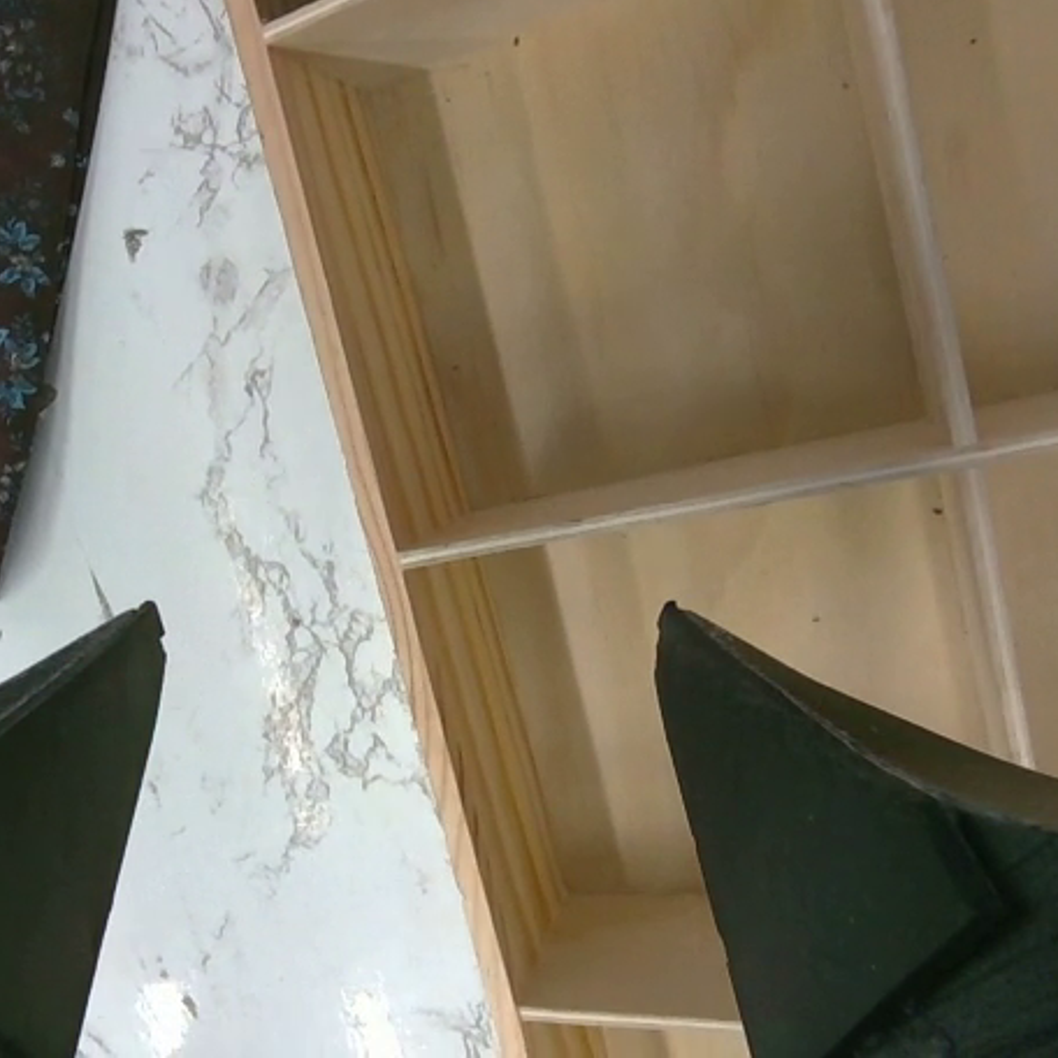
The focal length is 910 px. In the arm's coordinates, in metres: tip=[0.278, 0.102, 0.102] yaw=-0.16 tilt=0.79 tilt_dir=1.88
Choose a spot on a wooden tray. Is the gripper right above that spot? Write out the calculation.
Wooden tray: pixel (734, 267)
Going straight down, the gripper lands at: (554, 530)
Offset right in the picture ≈ 0.040 m
Offset up in the picture ≈ 0.062 m
Picture right, in the arm's axes = (cos(yaw), sin(yaw)) = (cos(-0.16), sin(-0.16)) = (0.987, -0.159)
Picture up, in the arm's axes = (-sin(yaw), cos(yaw)) = (0.159, 0.987)
Move = offset right × picture right + offset up × picture up = 0.040 × (0.987, -0.159) + 0.062 × (0.159, 0.987) = (0.049, 0.055) m
Goal = tip + move = (0.278, 0.102) + (0.049, 0.055) = (0.327, 0.157) m
Length of the move = √(0.049² + 0.055²) = 0.074 m
Lined up (within 0.02 m)? 0.074 ≥ 0.02, so no
